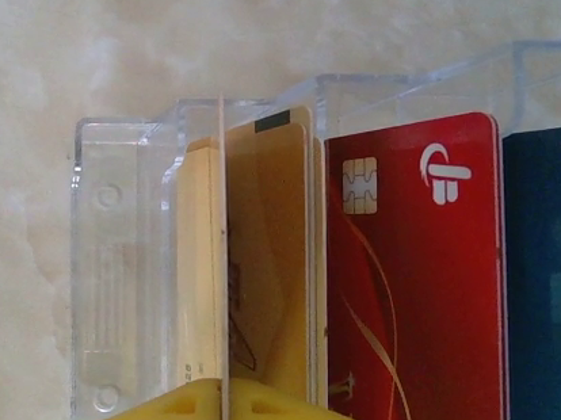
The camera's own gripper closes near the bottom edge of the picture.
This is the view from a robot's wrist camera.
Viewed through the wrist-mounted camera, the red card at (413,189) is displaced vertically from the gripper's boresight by three centimetres up.
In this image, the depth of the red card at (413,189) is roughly nine centimetres.
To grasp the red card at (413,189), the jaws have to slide right.
